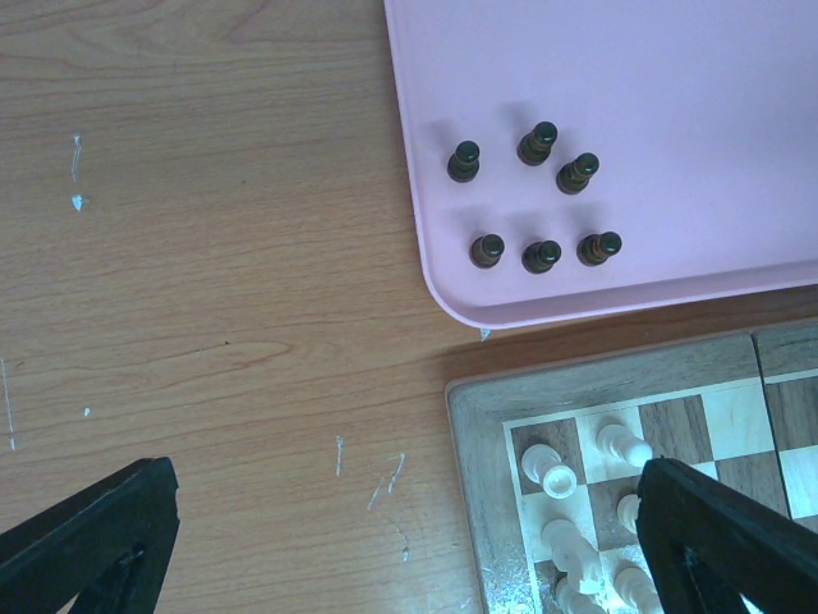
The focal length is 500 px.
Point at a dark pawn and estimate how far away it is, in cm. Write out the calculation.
Pixel: (575, 175)
Endpoints: (560, 190), (595, 155)
Size in the image = sqrt((595 - 560)^2 + (190 - 155)^2) = 49 px
True size ≈ 2.5 cm
Depth = focal length * true size / size in the image = 500 * 2.5 / 49 = 25.5 cm
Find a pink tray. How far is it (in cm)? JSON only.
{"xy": [692, 96], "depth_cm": 25.6}
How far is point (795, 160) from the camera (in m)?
0.26
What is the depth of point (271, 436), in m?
0.25
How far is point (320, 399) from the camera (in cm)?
25.1
